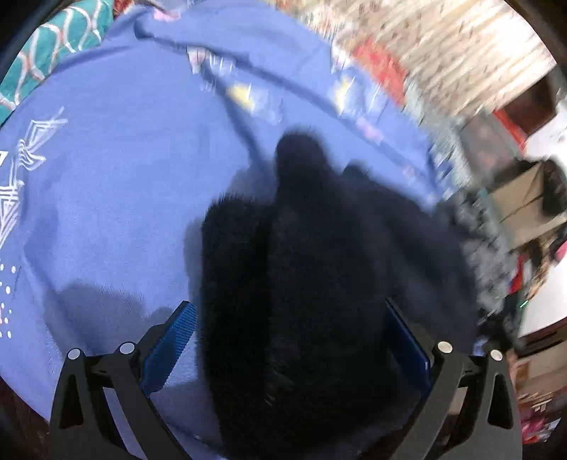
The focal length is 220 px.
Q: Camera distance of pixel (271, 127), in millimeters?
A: 279 millimeters.
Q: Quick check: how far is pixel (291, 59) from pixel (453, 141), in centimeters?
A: Looks like 71.6 centimeters.
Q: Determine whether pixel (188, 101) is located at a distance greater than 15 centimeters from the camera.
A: Yes.
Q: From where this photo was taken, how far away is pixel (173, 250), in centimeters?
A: Its depth is about 15.8 centimeters.
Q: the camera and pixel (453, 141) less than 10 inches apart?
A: No.
